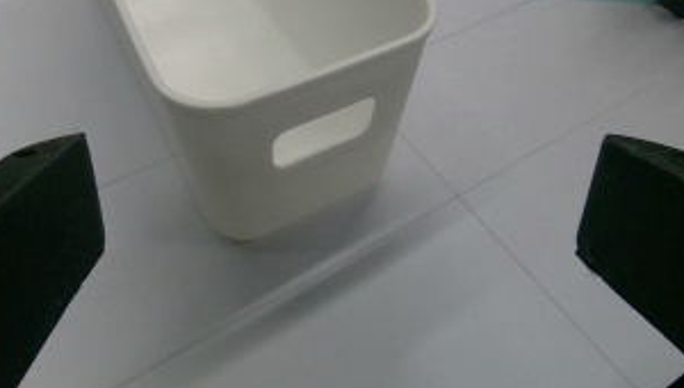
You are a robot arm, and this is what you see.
(1) Compare the depth of the spot at pixel <566, 304> and the spot at pixel <78, 272>. Which is farther?
Solution: the spot at pixel <566, 304>
(2) Need to know the nearer one: the spot at pixel <543, 206> or the spot at pixel <87, 240>.
Solution: the spot at pixel <87, 240>
(3) How far back from the lens is the spot at pixel <363, 263>? I need it in cm.
Solution: roughly 21.8 centimeters
